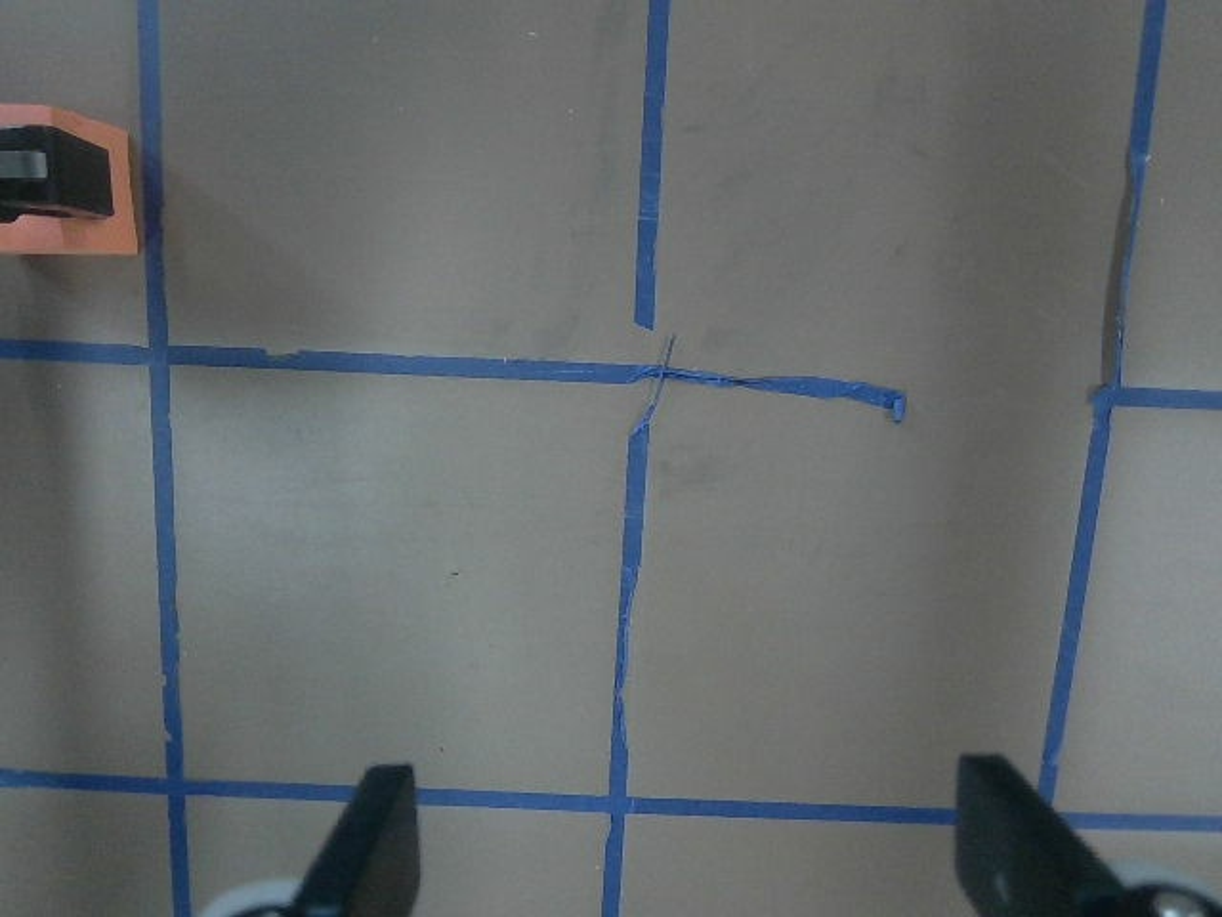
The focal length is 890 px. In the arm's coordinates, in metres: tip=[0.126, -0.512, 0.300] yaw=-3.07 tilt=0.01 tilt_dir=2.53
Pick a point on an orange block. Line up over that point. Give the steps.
Orange block: at (31, 234)
Spot straight below the gripper: (636, 507)
Offset right in the picture ≈ -0.268 m
Offset up in the picture ≈ 0.139 m
Picture right, in the arm's axes = (cos(yaw), sin(yaw)) = (cos(-3.07), sin(-3.07)) = (-0.997, -0.072)
Picture up, in the arm's axes = (-sin(yaw), cos(yaw)) = (0.072, -0.997)
Move = offset right × picture right + offset up × picture up = -0.268 × (-0.997, -0.072) + 0.139 × (0.072, -0.997) = (0.277, -0.119) m
Target = tip + move = (0.126, -0.512) + (0.277, -0.119) = (0.403, -0.631) m
Length of the move = √(0.277² + (-0.119)²) = 0.301 m
Lined up already (within 0.02 m)? 0.301 ≥ 0.02, so no
